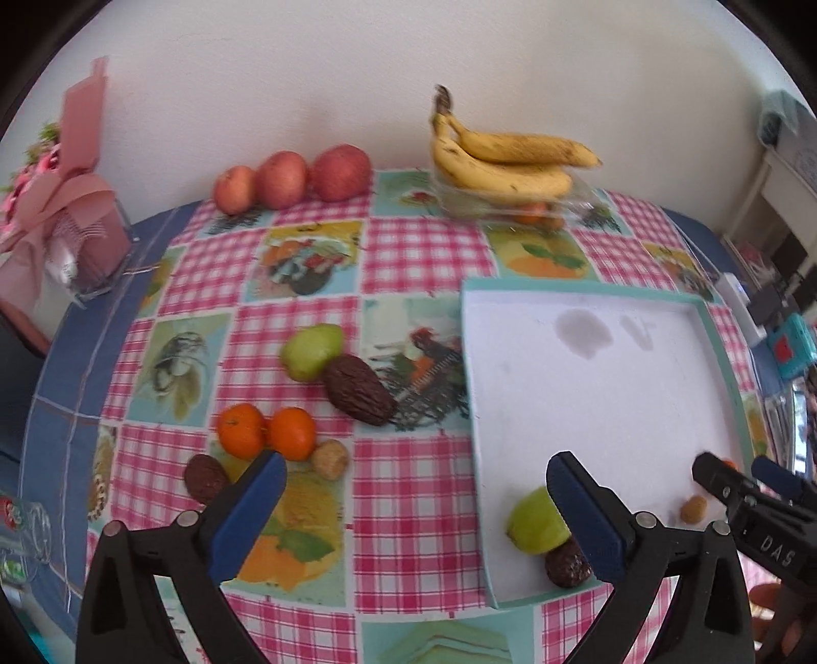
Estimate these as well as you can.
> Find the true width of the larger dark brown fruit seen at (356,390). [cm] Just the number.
3.4
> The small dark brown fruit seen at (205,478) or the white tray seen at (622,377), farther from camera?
white tray
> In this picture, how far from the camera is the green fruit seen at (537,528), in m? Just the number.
0.147
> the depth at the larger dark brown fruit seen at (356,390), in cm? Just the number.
20.0
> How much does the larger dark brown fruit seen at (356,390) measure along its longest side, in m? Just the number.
0.056
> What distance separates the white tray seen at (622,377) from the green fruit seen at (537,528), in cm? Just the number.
15.7
